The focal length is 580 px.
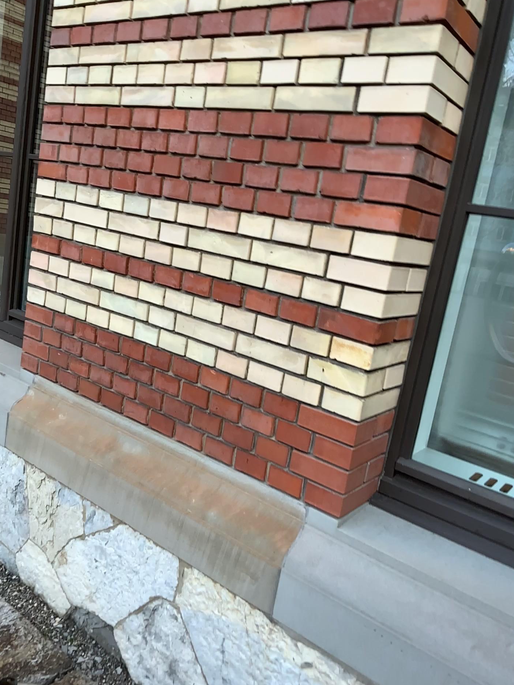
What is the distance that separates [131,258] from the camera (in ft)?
6.68

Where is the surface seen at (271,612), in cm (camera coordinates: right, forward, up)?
(4, 164, -76)

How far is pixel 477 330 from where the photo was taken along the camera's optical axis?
218 cm

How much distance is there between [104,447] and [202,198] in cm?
95

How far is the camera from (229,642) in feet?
5.74

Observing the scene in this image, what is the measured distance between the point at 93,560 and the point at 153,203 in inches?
51.2

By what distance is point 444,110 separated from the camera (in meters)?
1.46

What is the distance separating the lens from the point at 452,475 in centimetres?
177

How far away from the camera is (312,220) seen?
1572 mm

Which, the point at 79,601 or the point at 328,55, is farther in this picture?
the point at 79,601

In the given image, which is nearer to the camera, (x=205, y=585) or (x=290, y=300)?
(x=290, y=300)

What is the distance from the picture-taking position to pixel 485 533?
1590 mm

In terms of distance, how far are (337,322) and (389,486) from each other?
55 centimetres

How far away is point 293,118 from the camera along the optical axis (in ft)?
5.20

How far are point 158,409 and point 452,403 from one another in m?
1.10

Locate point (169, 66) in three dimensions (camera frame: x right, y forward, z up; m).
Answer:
(-0.28, 1.86, 0.89)

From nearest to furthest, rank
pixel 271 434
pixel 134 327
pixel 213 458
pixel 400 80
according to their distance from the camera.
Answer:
pixel 400 80 → pixel 271 434 → pixel 213 458 → pixel 134 327

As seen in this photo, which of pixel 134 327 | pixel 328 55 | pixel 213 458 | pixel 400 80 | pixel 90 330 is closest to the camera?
pixel 400 80

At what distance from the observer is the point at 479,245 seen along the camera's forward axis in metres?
2.13

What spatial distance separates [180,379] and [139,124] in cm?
88

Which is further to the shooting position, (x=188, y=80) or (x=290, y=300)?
(x=188, y=80)

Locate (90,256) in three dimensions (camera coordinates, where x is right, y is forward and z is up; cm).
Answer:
(-63, 218, 32)

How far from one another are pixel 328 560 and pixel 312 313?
2.18ft
